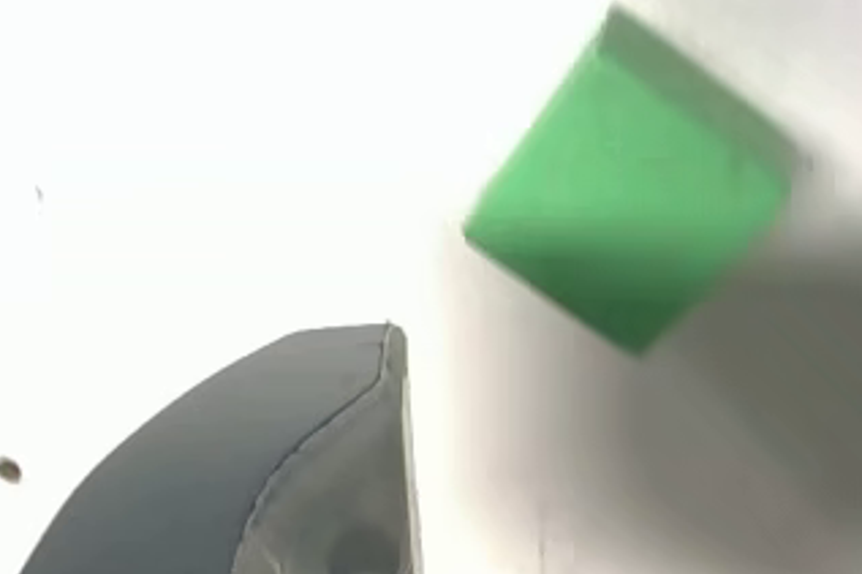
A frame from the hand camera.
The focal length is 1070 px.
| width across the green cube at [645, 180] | 0.041 m |
